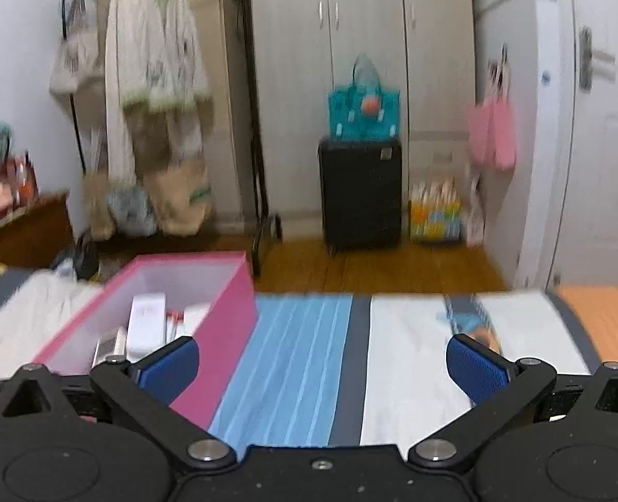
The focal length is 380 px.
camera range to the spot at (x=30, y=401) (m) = 0.07
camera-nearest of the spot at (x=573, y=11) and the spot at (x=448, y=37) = spot at (x=573, y=11)
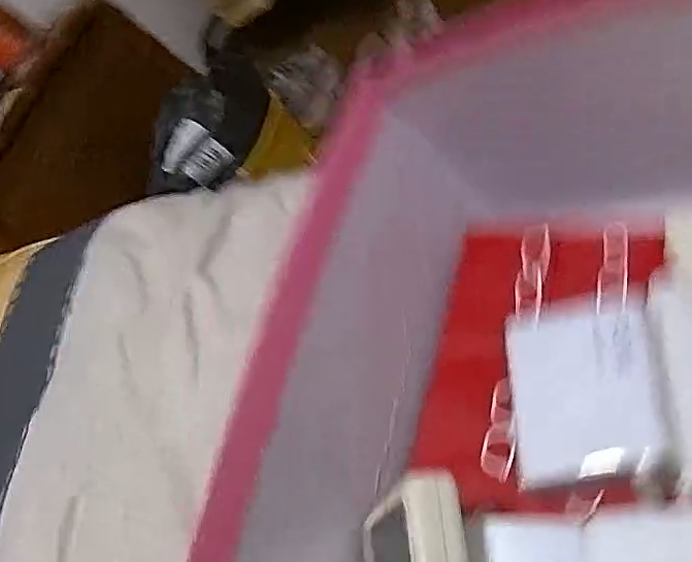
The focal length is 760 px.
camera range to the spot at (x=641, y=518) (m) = 0.20
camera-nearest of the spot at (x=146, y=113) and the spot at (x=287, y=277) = spot at (x=287, y=277)
